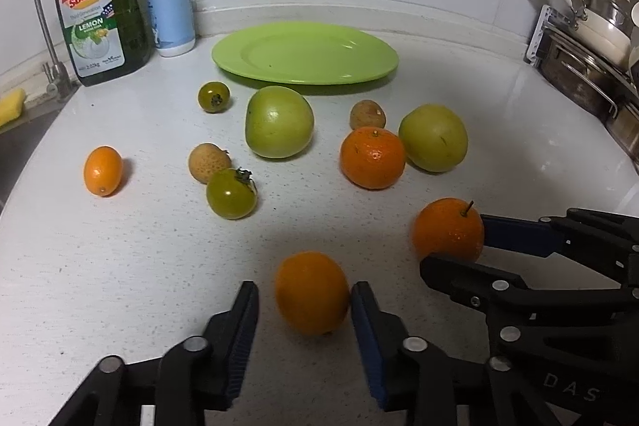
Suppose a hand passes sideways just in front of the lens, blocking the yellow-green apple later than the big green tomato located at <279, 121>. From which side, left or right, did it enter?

Left.

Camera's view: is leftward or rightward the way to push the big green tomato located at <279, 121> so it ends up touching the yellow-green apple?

Rightward.

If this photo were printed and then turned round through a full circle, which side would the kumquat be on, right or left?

Left.

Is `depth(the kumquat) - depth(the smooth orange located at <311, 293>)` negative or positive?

Positive.

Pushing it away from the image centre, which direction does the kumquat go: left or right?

Left.

